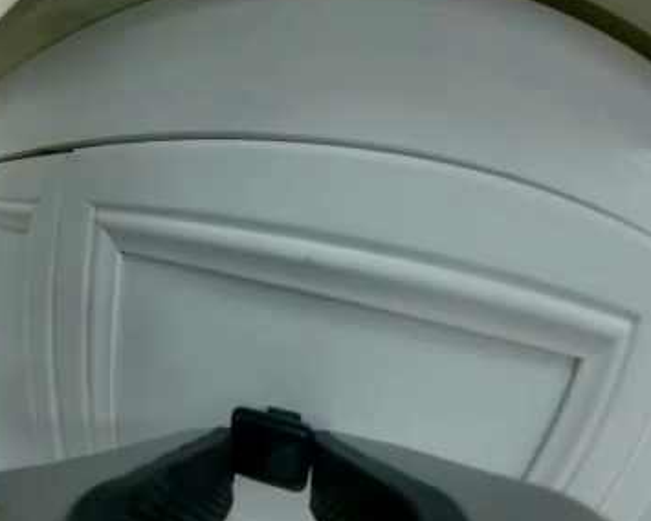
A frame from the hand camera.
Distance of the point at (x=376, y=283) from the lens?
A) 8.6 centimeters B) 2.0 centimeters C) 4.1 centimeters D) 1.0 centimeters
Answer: A) 8.6 centimeters
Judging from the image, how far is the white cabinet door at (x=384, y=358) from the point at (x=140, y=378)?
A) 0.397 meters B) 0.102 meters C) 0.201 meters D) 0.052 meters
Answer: B) 0.102 meters
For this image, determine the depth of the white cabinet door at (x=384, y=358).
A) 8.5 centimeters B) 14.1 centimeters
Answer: A) 8.5 centimeters
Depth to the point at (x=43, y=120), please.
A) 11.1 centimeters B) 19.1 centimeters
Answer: A) 11.1 centimeters
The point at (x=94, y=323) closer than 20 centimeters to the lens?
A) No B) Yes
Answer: B) Yes
